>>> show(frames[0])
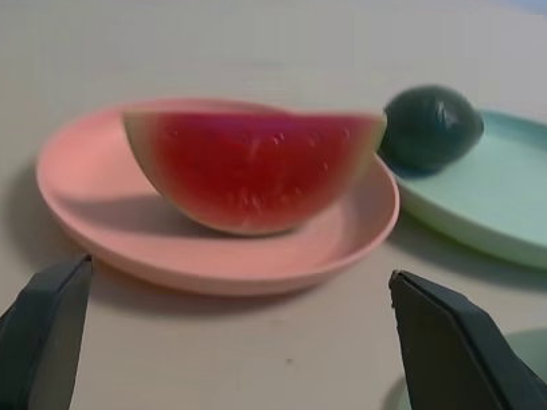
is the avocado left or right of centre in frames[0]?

right

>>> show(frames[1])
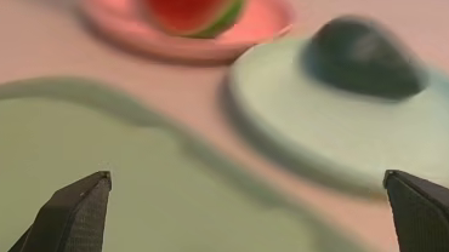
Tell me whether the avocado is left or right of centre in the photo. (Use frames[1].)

right

